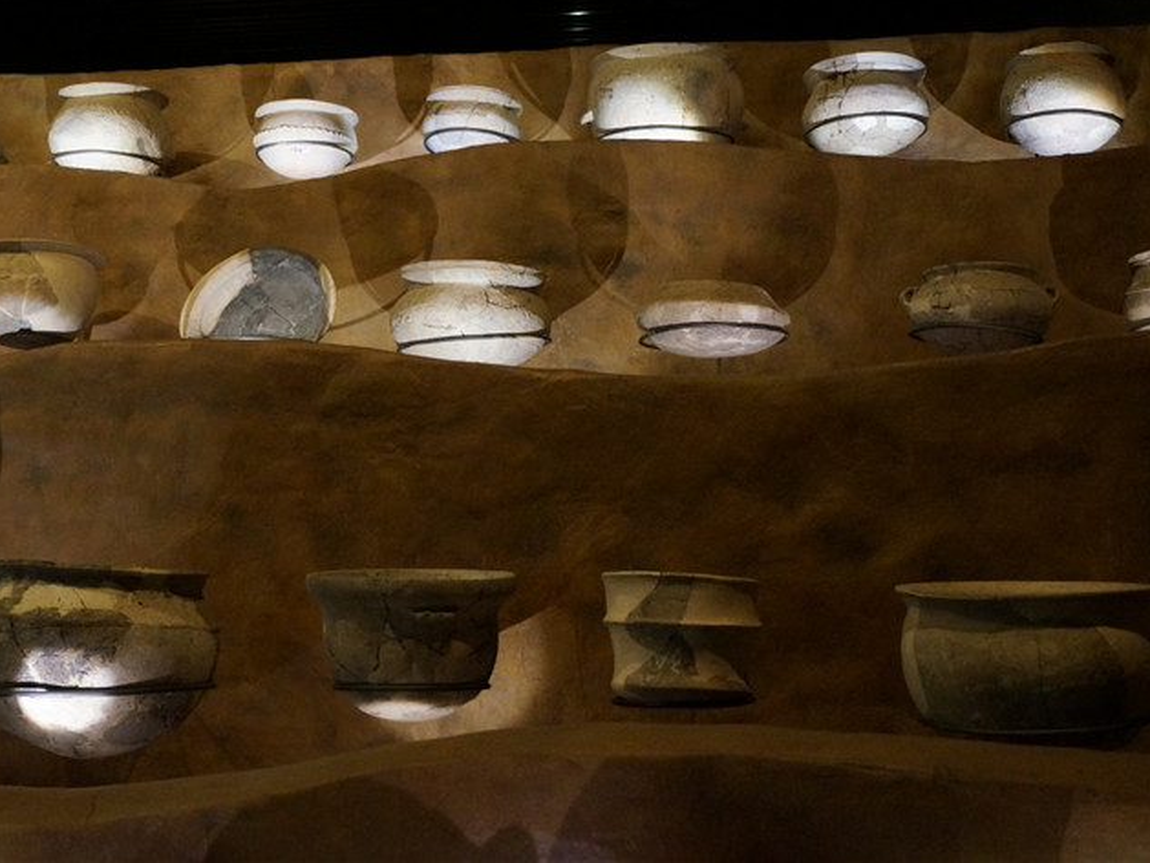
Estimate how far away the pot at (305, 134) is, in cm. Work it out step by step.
Endpoints: (252, 140), (358, 140)
Actual size: about 24.7 cm
Apparent size = 358 - 252 = 106 px
Focal length: about 1550 px
Distance from the camera = focal length * actual size / apparent size = 1550 * 24.7 / 106 = 361.2 cm
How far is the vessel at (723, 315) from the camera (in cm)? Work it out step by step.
Endpoints: (636, 319), (791, 319)
Actual size: about 29.8 cm
Apparent size = 791 - 636 = 155 px
Distance from the camera = focal length * actual size / apparent size = 1550 * 29.8 / 155 = 298.0 cm
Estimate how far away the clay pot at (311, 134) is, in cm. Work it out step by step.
Endpoints: (252, 139), (358, 139)
Actual size: about 24.8 cm
Apparent size = 358 - 252 = 106 px
Distance from the camera = focal length * actual size / apparent size = 1550 * 24.8 / 106 = 362.6 cm
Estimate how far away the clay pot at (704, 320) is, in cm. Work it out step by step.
Endpoints: (636, 319), (791, 319)
Actual size: about 29.8 cm
Apparent size = 791 - 636 = 155 px
Distance from the camera = focal length * actual size / apparent size = 1550 * 29.8 / 155 = 298.0 cm
